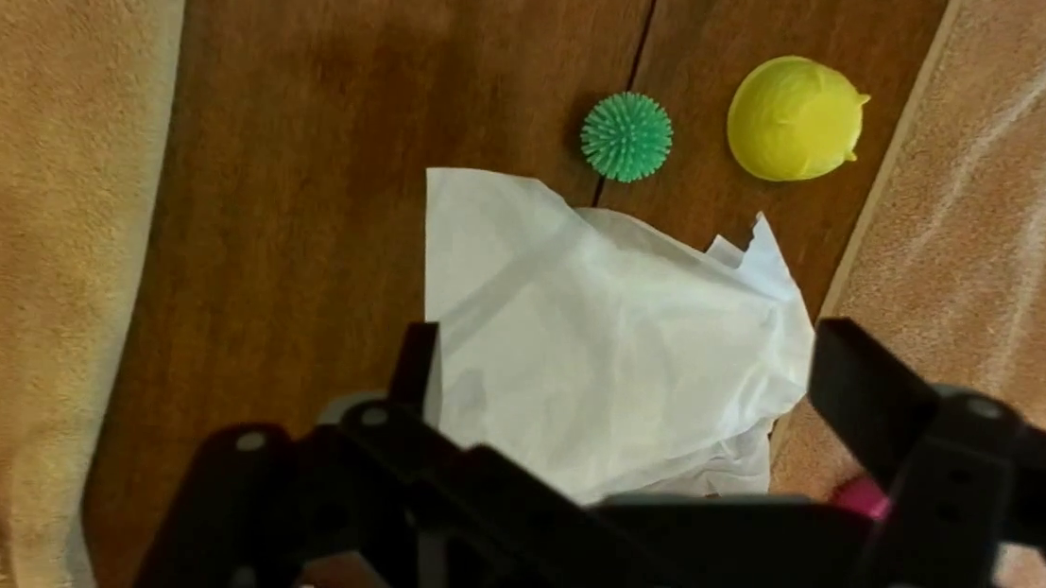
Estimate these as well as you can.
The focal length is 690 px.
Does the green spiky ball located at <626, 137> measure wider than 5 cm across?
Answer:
no
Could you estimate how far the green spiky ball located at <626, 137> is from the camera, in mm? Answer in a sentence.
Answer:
The green spiky ball located at <626, 137> is at a depth of 296 mm.
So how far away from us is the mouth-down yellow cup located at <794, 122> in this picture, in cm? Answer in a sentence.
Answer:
The z-distance from the camera to the mouth-down yellow cup located at <794, 122> is 30.4 cm.
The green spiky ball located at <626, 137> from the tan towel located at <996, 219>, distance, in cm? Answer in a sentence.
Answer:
Measured point to point, the green spiky ball located at <626, 137> and the tan towel located at <996, 219> are 22.5 cm apart.
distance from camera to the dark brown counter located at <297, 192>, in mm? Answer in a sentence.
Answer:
The distance from the camera to the dark brown counter located at <297, 192> is 306 mm.
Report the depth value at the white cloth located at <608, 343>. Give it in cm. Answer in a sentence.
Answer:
The white cloth located at <608, 343> appears at a camera distance of 34.2 cm.
